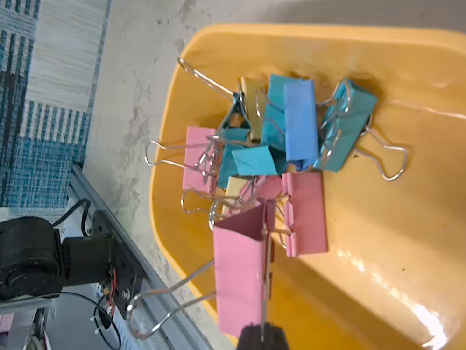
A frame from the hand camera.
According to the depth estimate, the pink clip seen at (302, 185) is 0.21 metres from the camera.
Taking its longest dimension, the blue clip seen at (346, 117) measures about 0.05 metres.
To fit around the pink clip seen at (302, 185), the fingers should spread 0.03 metres.
